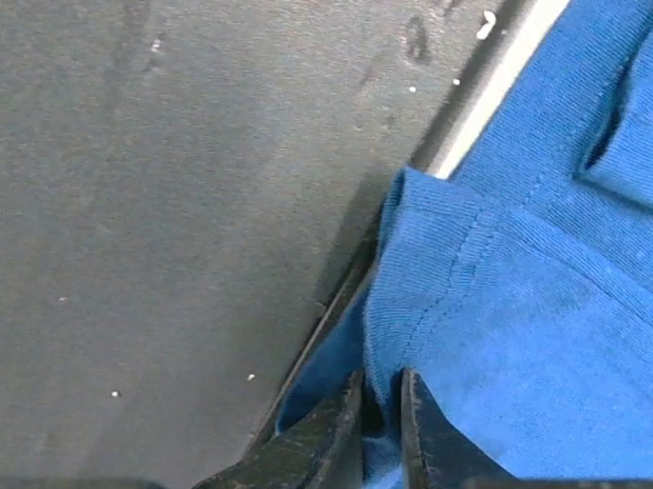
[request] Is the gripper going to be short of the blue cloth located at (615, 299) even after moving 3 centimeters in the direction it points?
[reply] no
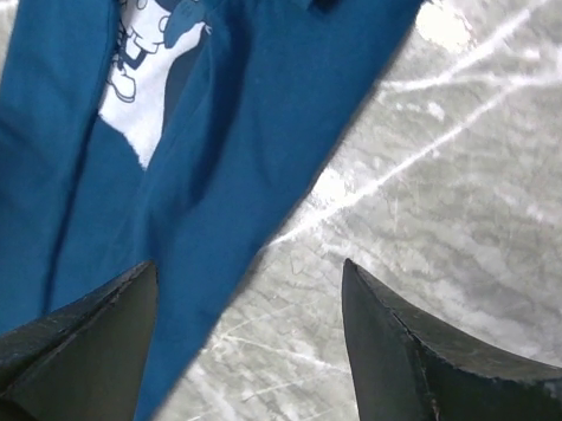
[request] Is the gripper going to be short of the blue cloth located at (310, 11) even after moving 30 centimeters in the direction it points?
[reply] no
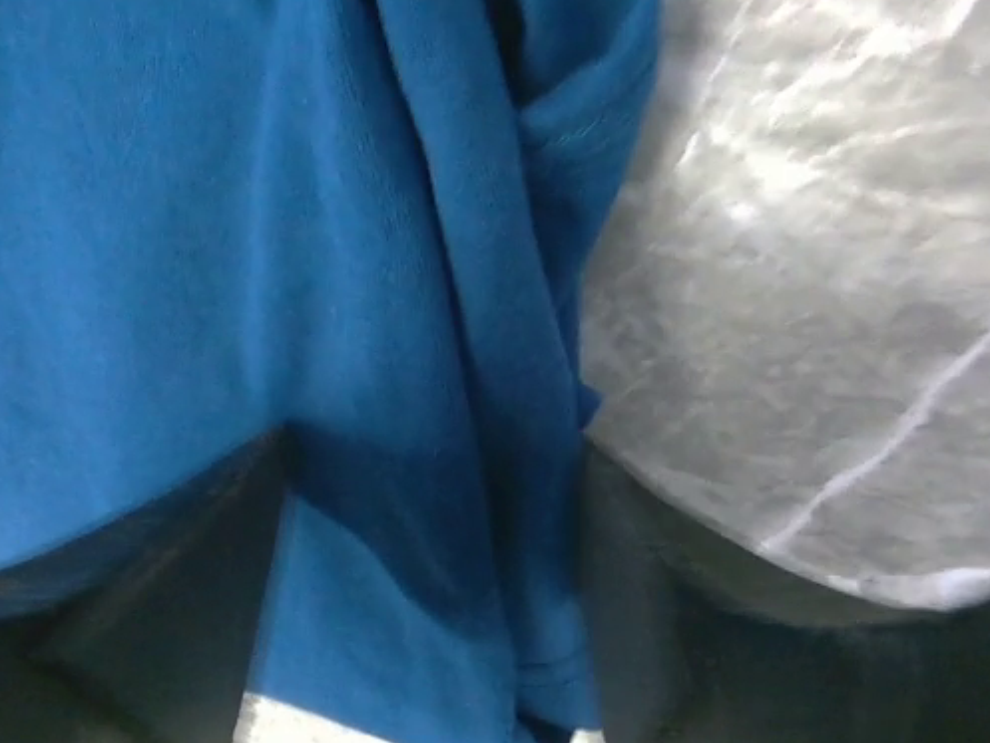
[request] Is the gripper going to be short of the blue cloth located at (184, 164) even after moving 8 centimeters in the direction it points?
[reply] no
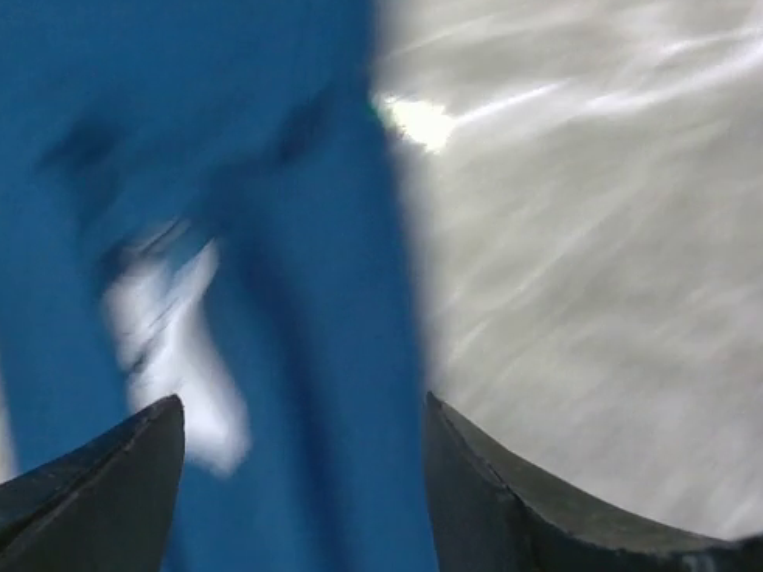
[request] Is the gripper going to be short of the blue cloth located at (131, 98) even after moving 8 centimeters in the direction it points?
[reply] yes
